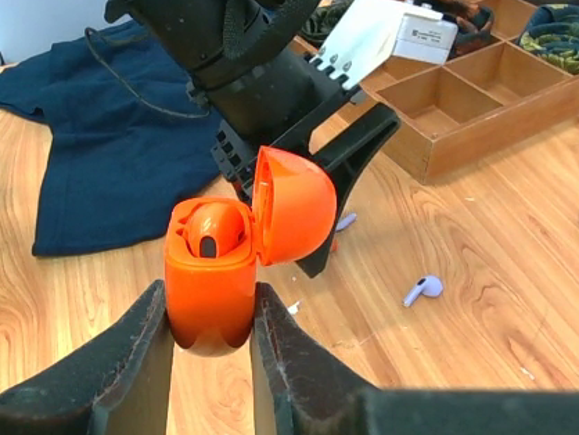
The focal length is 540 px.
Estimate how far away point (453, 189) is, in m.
0.473
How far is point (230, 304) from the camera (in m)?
0.113
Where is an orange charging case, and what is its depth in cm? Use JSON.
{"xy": [218, 236], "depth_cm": 11.3}
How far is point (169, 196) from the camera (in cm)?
47.6
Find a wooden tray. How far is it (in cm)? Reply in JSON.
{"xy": [485, 111], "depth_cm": 49.5}
